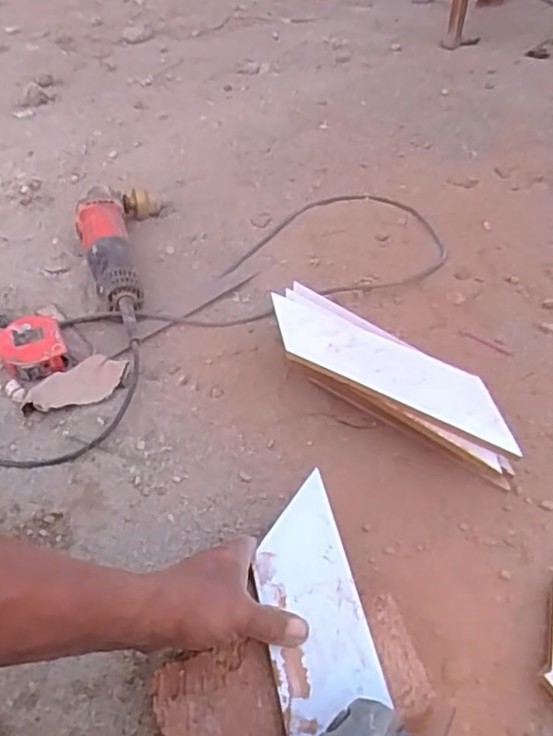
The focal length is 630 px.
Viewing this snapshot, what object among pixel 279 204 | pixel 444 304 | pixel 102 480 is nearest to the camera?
pixel 102 480

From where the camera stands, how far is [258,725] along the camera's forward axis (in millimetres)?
429

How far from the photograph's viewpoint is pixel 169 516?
2.012ft

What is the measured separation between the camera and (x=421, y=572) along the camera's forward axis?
549mm

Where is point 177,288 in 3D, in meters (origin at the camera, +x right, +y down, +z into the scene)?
(-0.137, -0.111, 0.884)

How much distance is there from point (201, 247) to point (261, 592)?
589mm

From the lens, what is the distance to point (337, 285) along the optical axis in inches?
33.91

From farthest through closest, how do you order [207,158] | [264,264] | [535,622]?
[207,158] > [264,264] > [535,622]

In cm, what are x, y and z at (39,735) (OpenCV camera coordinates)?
(-17.9, 27.8, 47.9)

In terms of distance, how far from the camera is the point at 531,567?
549 millimetres

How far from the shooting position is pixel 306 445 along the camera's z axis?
0.663m

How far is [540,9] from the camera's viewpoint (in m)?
1.714

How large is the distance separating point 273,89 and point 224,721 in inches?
46.58

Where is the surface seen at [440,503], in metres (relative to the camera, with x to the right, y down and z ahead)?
(0.157, 0.130, 0.605)

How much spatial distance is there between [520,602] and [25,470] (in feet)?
1.595

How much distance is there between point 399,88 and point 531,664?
3.541 ft

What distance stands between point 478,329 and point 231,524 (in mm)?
392

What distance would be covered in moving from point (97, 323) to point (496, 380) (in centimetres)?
49.8

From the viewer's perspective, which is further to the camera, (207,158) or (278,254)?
(207,158)

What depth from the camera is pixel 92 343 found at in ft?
2.671

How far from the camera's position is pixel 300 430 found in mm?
677

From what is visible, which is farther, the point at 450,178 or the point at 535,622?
the point at 450,178

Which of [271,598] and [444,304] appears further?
[444,304]
